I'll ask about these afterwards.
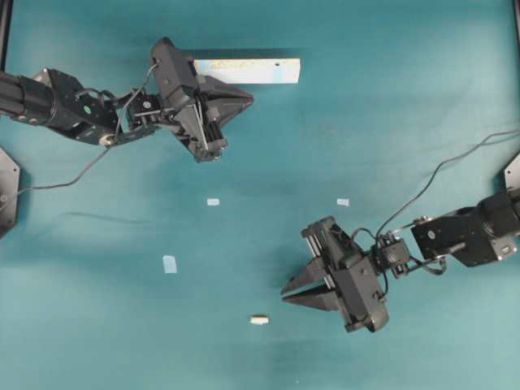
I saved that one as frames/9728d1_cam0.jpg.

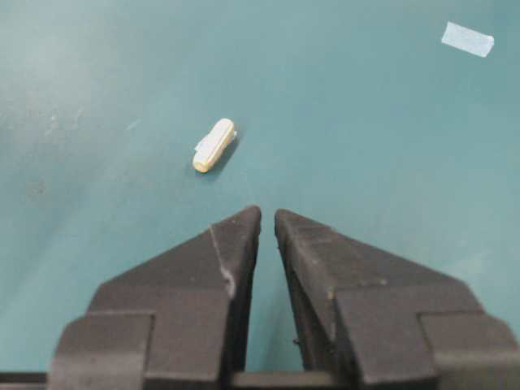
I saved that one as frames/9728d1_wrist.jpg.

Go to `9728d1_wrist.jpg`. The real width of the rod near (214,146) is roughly 1.1 centimeters.
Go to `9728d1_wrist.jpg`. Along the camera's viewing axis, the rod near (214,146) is 20.7 centimeters out.
